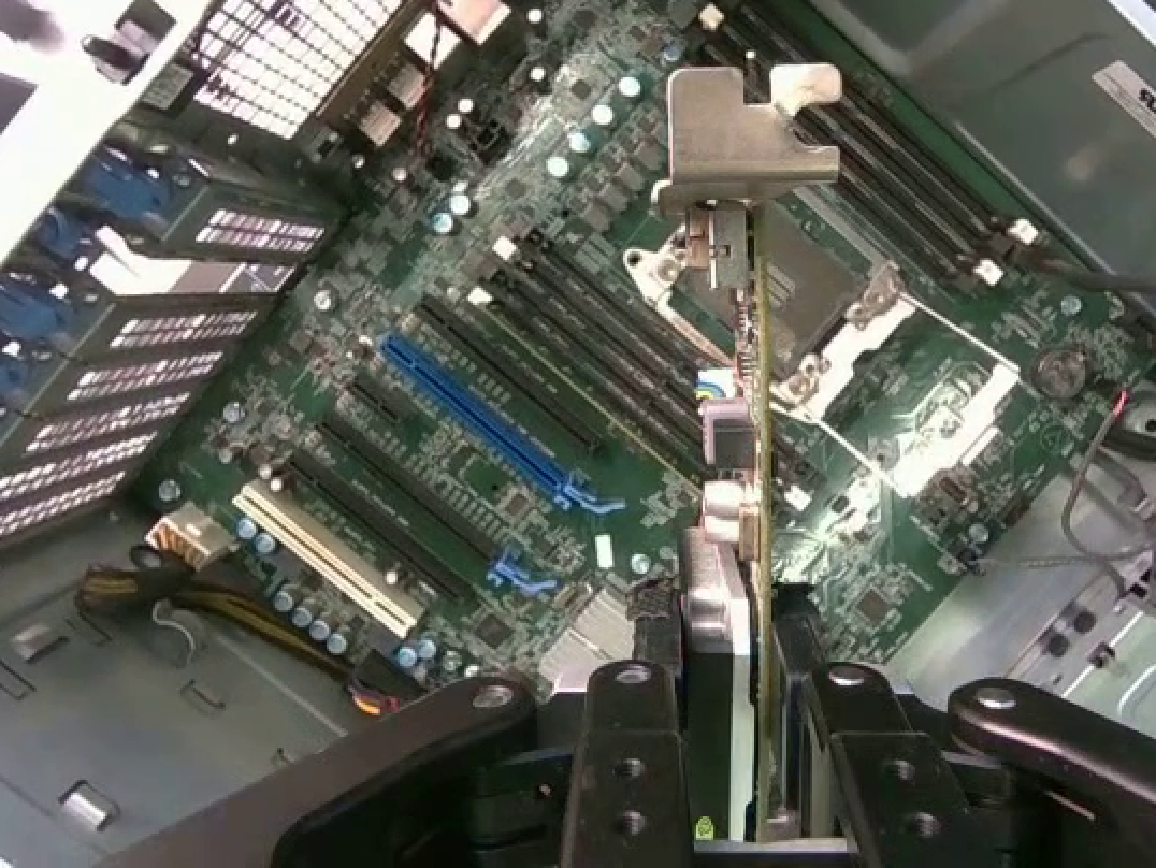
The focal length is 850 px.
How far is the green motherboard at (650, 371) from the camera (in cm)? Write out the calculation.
Physical span ≈ 29.3 cm
Edges: (366, 158), (947, 594)
Apparent span = sqrt((947 - 366)^2 + (594 - 158)^2) = 726 px
Distance from the camera = focal length * physical span / apparent span = 850 * 29.3 / 726 = 34.3 cm
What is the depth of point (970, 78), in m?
0.289
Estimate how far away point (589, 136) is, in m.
0.329
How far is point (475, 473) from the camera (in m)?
0.341
